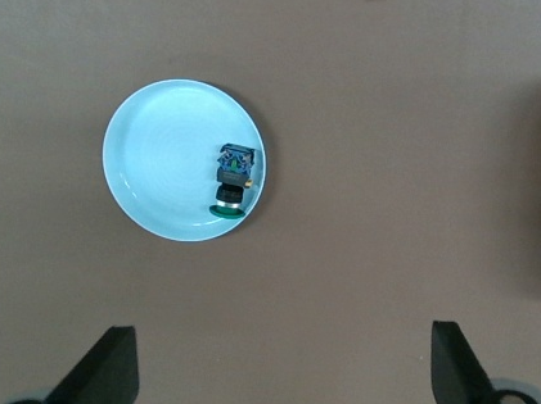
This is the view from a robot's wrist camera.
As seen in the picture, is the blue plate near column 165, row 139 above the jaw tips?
Yes.
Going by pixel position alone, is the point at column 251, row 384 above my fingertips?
No.
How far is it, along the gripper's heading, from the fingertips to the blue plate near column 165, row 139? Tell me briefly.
It's 0.403 metres.
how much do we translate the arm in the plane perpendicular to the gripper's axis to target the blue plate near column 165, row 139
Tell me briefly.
I'd say 0.165 metres left and 0.032 metres up.
